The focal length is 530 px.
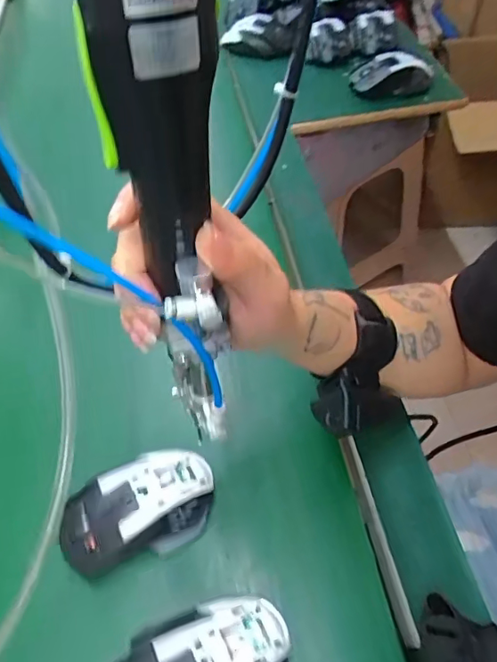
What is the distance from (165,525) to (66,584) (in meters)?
0.080

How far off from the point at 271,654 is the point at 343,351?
0.197 metres

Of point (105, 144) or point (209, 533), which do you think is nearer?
point (105, 144)

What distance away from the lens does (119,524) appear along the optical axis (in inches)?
14.54

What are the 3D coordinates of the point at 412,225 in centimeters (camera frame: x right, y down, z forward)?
(45.0, -28.9, 145.6)

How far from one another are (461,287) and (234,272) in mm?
281

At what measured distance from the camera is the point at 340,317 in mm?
359

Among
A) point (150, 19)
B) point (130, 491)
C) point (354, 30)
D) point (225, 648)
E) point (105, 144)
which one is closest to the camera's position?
point (150, 19)

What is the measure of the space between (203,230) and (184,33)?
0.081 meters

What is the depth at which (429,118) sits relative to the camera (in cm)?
76.7

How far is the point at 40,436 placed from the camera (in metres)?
0.598

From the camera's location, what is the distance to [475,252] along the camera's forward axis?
70.25 inches

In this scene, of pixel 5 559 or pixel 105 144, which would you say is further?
pixel 5 559

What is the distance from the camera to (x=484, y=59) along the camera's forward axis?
1534 mm

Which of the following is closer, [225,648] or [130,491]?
[225,648]

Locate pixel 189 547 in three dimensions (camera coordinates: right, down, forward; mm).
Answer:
(-45, 165, 404)

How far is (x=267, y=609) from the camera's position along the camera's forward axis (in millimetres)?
353

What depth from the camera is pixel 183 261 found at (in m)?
0.242

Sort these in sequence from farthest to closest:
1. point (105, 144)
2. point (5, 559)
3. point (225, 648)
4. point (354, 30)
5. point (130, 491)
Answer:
point (354, 30) → point (5, 559) → point (130, 491) → point (225, 648) → point (105, 144)

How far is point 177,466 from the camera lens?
41.5 centimetres

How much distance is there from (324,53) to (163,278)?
27.05 inches

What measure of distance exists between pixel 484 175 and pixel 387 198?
261mm

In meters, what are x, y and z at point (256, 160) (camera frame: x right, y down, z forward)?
(0.006, -0.117, 0.364)
